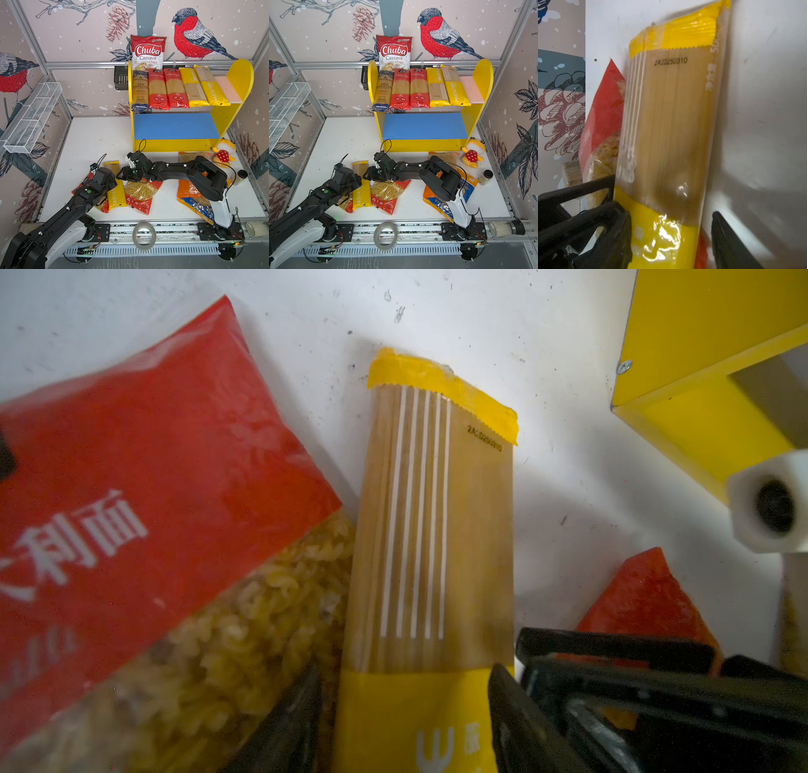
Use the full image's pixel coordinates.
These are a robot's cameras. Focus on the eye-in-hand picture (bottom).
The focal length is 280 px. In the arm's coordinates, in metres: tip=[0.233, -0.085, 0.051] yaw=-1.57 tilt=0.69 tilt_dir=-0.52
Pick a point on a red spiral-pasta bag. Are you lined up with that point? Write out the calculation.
Red spiral-pasta bag: pixel (152, 465)
Where the gripper would land if lowered vertically: (399, 678)
Gap right in the image ≈ -0.071 m
Gap up in the image ≈ 0.061 m
Image right, in the arm's axes = (cos(yaw), sin(yaw)) = (cos(-1.57), sin(-1.57)) = (0.001, -1.000)
Image up, in the arm's axes = (-sin(yaw), cos(yaw)) = (1.000, 0.001)
Move = gap right × image right + gap up × image up = -0.071 × (0.001, -1.000) + 0.061 × (1.000, 0.001) = (0.061, 0.071) m
New position = tip + move = (0.233, -0.085) + (0.061, 0.071) = (0.294, -0.014) m
Length of the move = √(0.061² + 0.071²) = 0.094 m
Lined up (within 0.02 m)? 0.094 ≥ 0.02, so no
